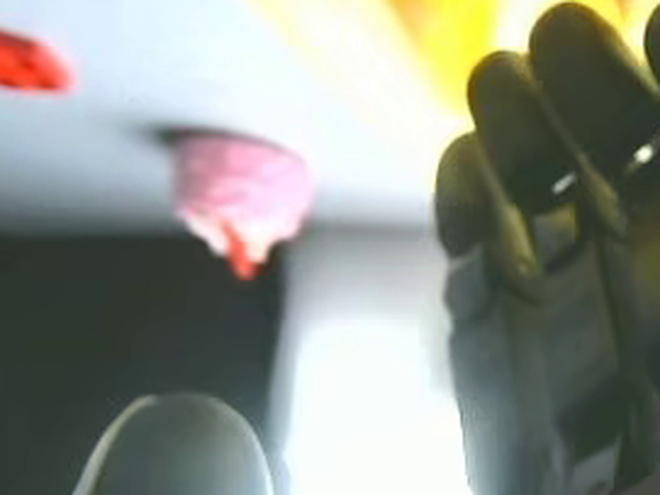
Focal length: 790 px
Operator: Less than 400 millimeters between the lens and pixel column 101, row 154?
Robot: no
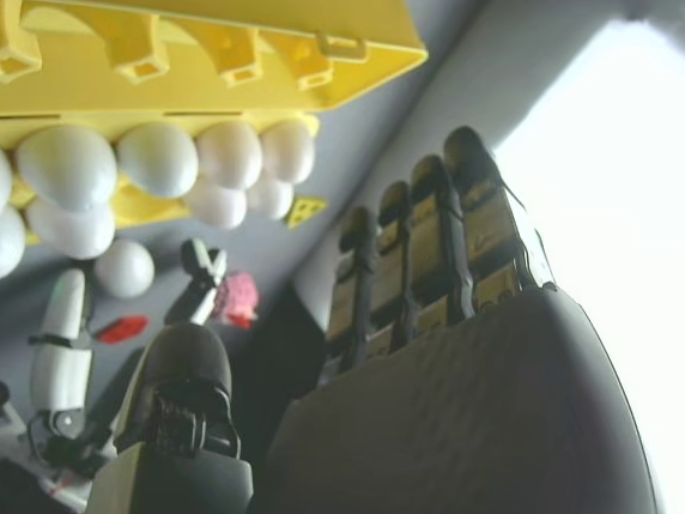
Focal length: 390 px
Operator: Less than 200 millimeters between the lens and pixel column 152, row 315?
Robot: no
